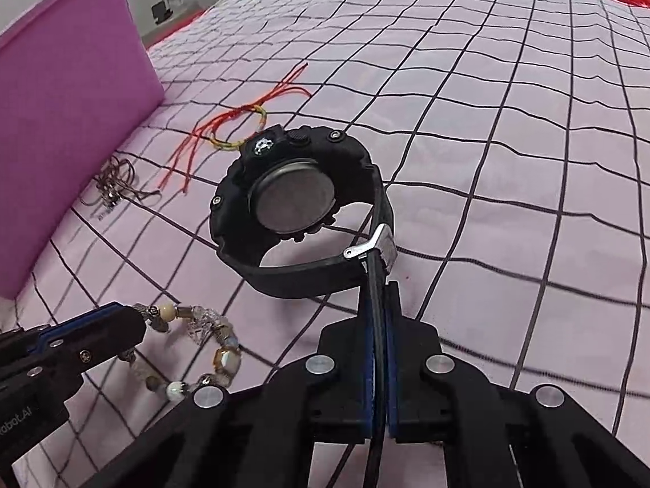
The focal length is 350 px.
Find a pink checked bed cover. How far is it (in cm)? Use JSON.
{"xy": [610, 191], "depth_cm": 16.0}
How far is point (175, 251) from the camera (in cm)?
19.1
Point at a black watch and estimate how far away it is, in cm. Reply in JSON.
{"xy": [287, 186], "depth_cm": 13.0}
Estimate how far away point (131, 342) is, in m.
0.125
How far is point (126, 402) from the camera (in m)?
0.133
